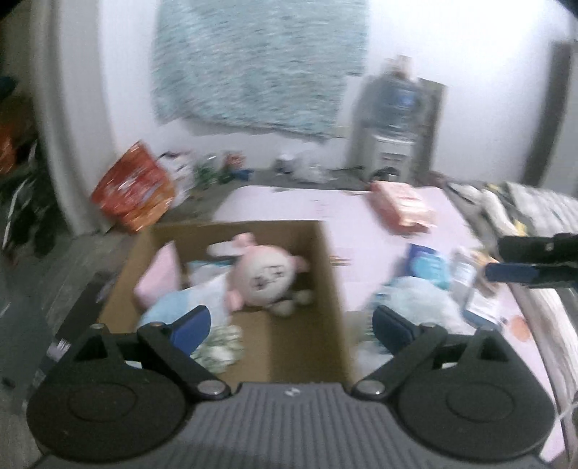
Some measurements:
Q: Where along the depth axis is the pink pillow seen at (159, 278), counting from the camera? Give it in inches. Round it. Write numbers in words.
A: Fourteen inches.
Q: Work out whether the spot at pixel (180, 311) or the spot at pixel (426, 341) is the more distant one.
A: The spot at pixel (180, 311).
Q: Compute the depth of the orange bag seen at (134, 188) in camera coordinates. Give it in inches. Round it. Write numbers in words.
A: Forty-seven inches.
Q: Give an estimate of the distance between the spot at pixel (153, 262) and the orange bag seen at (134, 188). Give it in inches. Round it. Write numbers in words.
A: Forty-two inches.
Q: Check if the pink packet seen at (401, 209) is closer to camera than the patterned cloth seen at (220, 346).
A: No.
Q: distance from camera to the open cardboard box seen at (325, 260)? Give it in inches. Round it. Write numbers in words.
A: Fourteen inches.
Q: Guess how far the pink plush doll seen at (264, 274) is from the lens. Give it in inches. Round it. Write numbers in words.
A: Fifteen inches.
